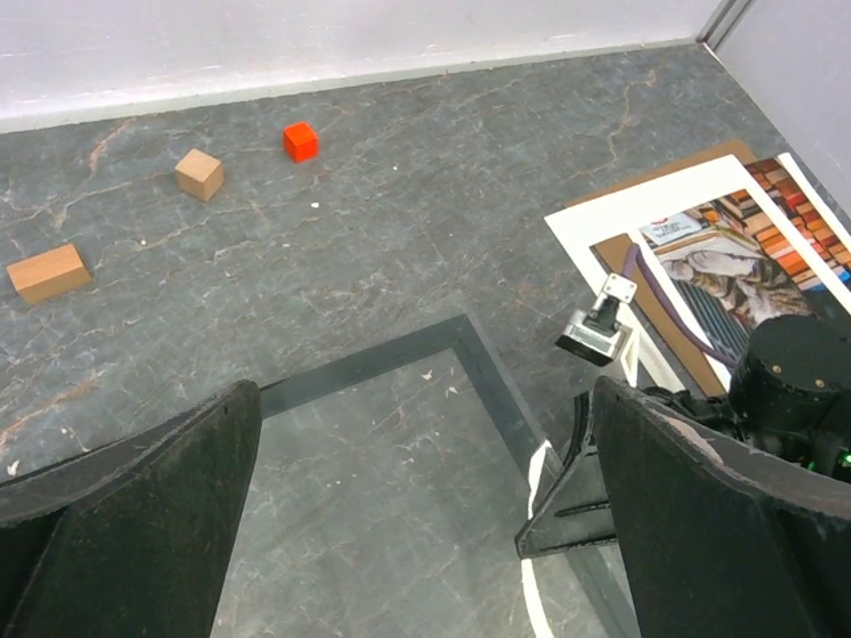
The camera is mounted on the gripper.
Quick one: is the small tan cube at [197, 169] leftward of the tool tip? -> yep
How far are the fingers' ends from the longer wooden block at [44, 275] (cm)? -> 42.8 cm from the fingertips.
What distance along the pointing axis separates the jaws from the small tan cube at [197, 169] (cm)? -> 35.4 cm.
